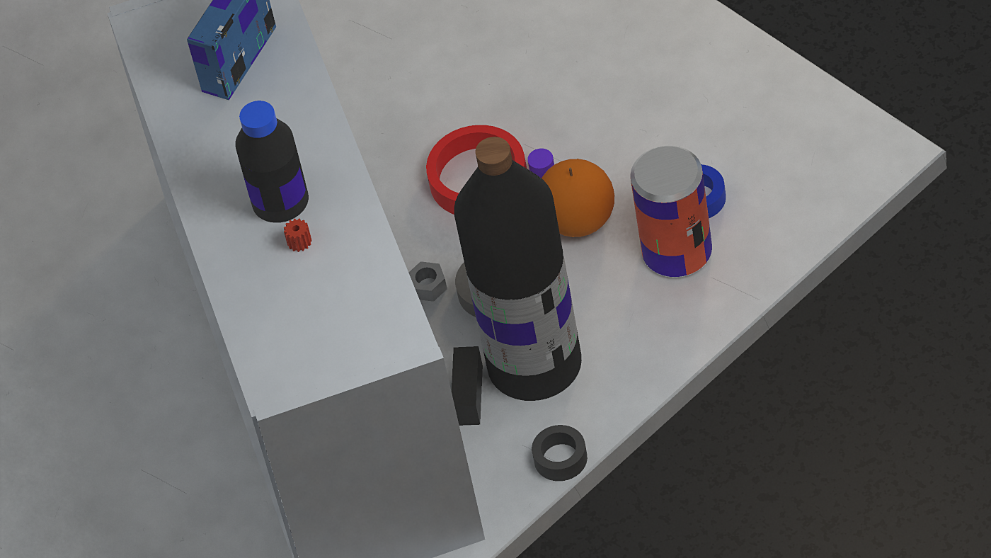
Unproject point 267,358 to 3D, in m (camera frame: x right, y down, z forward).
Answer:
(-0.191, 0.067, 3.189)

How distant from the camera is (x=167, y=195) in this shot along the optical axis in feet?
11.47

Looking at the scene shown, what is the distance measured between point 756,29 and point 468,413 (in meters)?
0.53

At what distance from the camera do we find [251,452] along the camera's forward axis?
3.48m

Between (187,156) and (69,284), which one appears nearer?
(187,156)

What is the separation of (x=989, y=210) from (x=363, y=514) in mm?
1436

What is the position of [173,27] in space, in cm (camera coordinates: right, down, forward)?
(-29.1, -22.7, 342.8)

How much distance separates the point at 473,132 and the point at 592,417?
0.34 metres

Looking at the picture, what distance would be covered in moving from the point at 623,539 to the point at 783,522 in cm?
18.2

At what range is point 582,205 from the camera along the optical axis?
3529 millimetres

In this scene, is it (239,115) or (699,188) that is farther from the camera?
(699,188)

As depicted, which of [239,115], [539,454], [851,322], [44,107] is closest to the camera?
[239,115]

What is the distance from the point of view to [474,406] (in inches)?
135.42

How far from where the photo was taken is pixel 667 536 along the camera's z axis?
429.5 centimetres

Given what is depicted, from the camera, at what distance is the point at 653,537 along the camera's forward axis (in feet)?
14.09

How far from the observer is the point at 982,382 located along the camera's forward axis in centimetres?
436.9

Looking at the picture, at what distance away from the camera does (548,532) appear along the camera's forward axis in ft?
14.17
